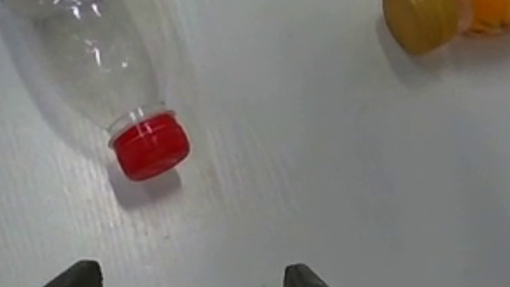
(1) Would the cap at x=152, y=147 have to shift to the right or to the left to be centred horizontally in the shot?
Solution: right
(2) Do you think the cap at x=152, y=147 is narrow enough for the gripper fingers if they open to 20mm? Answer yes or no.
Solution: no
